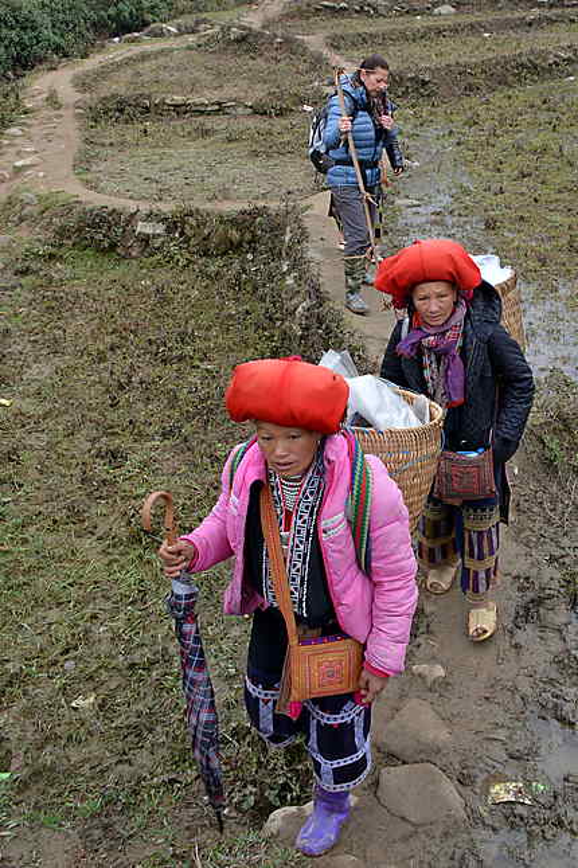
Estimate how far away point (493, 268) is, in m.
3.373
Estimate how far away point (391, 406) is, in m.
2.777
